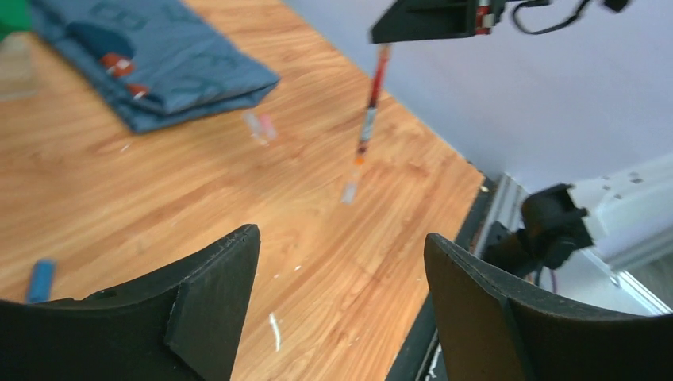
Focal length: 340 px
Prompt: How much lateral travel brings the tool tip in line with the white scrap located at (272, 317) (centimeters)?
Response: 6.5 cm left.

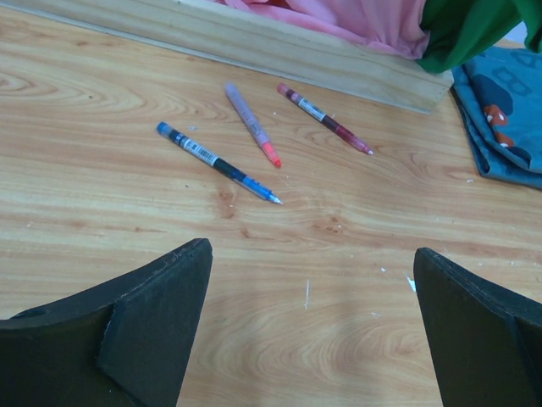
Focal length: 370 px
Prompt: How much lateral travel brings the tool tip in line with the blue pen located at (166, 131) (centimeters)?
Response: 12.5 cm left.

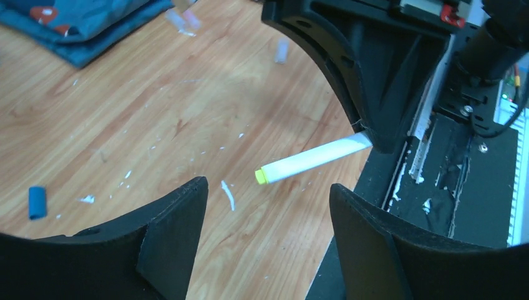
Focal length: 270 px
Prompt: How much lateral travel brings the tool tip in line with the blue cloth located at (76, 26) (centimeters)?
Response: 22.6 cm left.

